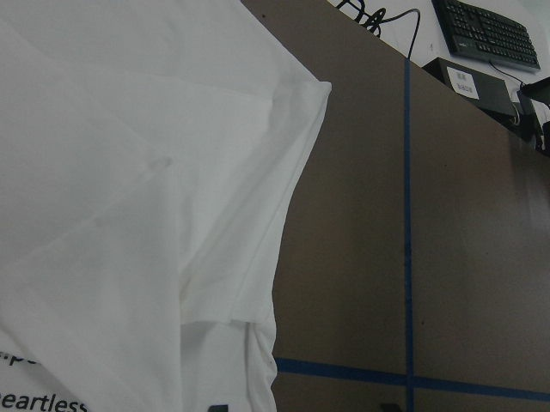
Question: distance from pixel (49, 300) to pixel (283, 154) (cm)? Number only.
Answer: 21.4

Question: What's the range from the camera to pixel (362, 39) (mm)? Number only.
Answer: 492

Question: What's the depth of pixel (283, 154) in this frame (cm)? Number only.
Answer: 35.9

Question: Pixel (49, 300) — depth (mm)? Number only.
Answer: 231

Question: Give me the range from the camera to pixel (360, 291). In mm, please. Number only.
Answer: 376

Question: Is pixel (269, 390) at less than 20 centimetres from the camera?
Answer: nope

